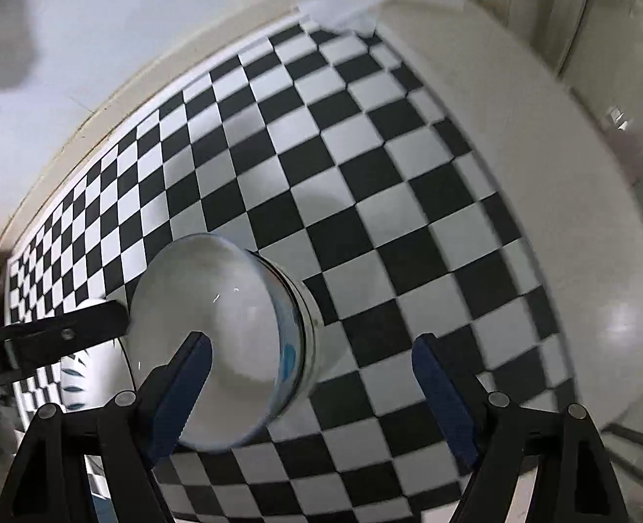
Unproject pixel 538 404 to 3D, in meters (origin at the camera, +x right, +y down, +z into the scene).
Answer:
(0.159, 0.105, 0.162)

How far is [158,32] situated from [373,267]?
16.10 inches

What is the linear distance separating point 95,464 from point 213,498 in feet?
0.750

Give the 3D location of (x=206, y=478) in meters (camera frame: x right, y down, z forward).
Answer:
(-0.110, 0.214, 0.227)

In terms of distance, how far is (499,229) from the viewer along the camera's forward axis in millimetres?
195

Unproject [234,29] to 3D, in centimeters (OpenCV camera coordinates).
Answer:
(-11.3, -30.9, 30.7)

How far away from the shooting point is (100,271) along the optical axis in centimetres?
31.0

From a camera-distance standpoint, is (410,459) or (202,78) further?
(202,78)

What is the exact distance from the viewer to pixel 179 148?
30.1cm

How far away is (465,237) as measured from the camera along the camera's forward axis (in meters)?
0.202

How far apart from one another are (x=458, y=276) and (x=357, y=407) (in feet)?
0.389

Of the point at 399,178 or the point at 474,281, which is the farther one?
the point at 399,178

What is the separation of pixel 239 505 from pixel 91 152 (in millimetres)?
549

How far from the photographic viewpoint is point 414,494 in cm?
17.6

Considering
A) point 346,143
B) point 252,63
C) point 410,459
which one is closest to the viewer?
point 410,459

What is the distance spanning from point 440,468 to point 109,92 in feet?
1.977

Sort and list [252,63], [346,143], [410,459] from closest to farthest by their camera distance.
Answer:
[410,459] < [346,143] < [252,63]

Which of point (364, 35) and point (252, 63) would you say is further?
point (252, 63)

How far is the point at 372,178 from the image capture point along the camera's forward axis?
23.0 cm

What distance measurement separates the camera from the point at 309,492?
19.9 centimetres

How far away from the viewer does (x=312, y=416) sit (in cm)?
21.1

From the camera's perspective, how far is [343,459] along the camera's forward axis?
0.198 meters

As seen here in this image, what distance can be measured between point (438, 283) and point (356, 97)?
0.579ft
